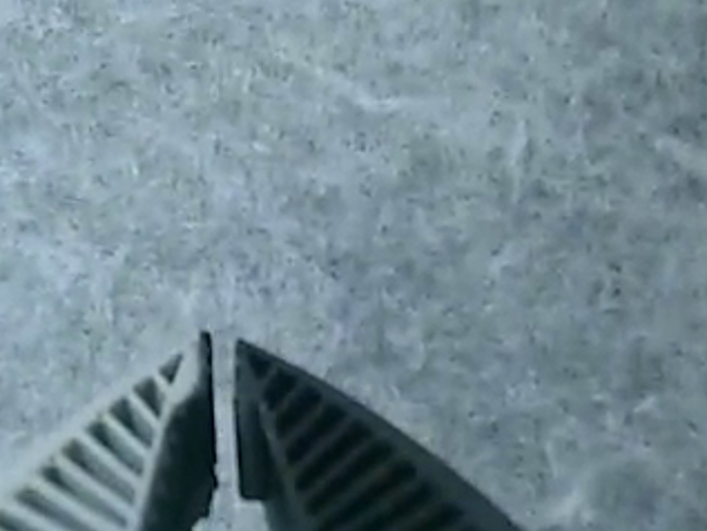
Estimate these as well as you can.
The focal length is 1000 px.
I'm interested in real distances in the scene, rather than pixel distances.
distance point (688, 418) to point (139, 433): 4.0 inches
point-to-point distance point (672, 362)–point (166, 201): 3.6 inches
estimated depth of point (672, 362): 6.9 inches
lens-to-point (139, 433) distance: 4.5 inches
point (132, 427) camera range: 4.6 inches
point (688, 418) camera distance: 6.9 inches
